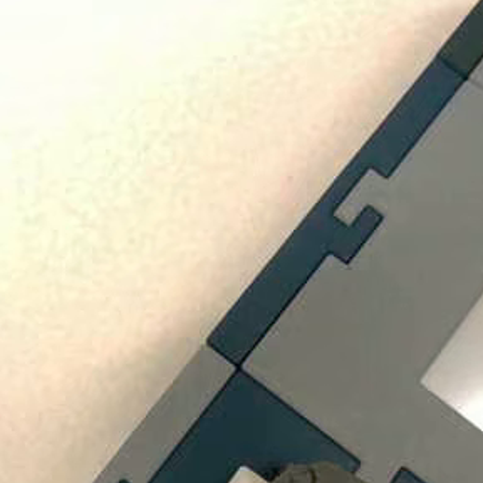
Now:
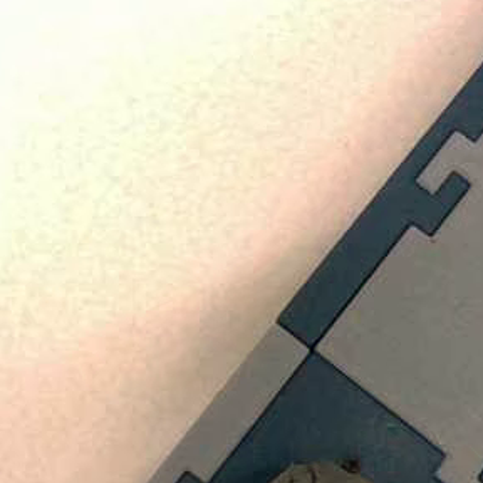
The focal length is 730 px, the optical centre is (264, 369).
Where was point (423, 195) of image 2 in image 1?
[340, 226]
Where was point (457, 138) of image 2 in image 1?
[371, 175]
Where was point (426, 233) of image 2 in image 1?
[343, 261]
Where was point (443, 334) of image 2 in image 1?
[358, 352]
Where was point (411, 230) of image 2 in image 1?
[329, 258]
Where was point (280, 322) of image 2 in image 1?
[210, 343]
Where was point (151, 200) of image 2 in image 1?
[106, 230]
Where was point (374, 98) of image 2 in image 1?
[315, 134]
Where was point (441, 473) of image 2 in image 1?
[357, 479]
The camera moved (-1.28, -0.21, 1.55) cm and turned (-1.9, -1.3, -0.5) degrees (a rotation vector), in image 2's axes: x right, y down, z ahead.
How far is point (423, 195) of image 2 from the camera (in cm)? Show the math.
Match in image 1: (340, 226)
Lens distortion: small
Without the rotation = (340, 226) rotated by (1.9, 1.3, 0.5) degrees = (359, 201)
Shift in x = 359 - 423 = -64 px
Pixels from centre = 359 - 264 = 95 px
Depth = (focal length * move right - pixels from centre * move ahead) / shift = (730 * (-1.28) - 95 * 1.55) / (-64) = (-934.4 - 147.25) / (-64) = -1081.65 / (-64) = 16.9 cm
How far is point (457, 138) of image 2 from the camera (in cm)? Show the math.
Match in image 1: (371, 175)
Lens distortion: small
Without the rotation = (371, 175) rotated by (1.9, 1.3, 0.5) degrees = (391, 149)
Shift in x = 391 - 457 = -66 px
Pixels from centre = 391 - 264 = 127 px
Depth = (focal length * move right - pixels from centre * move ahead) / shift = (730 * (-1.28) - 127 * 1.55) / (-66) = (-934.4 - 196.85) / (-66) = -1131.25 / (-66) = 17.1 cm
